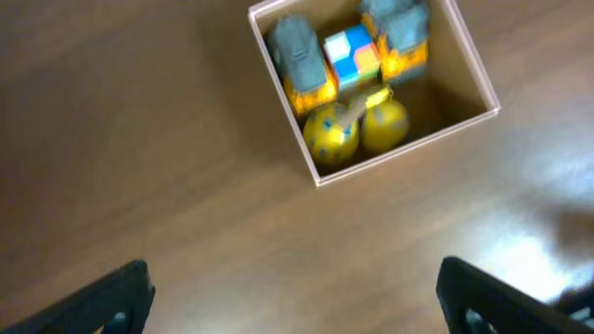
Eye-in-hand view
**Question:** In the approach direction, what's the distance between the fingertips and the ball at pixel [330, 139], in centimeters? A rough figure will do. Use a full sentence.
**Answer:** Only counting the approach direction, the ball at pixel [330, 139] is forward of the fingertip plane by 24 cm.

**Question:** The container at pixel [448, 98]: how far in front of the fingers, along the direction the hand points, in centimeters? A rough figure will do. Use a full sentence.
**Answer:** To be level with the container at pixel [448, 98], the gripper must still advance 28 cm.

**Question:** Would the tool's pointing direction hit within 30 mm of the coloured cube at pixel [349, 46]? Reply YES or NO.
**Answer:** NO

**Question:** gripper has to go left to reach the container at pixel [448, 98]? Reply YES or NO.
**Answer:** NO

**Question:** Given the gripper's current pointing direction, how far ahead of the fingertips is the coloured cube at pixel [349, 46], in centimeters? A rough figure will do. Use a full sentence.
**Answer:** The coloured cube at pixel [349, 46] lies ahead of the gripper tips, along the gripper axis, by 30 cm.

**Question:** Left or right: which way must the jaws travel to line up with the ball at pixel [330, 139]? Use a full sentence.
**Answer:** Relative to the gripper, the ball at pixel [330, 139] is on the right.

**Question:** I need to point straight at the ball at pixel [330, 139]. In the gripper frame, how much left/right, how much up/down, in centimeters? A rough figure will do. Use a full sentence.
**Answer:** The in-plane displacement from the gripper axis to the ball at pixel [330, 139] amounts to 4 cm to the right and 5 cm down.

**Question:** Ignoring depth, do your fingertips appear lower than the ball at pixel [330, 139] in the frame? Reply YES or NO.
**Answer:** YES.

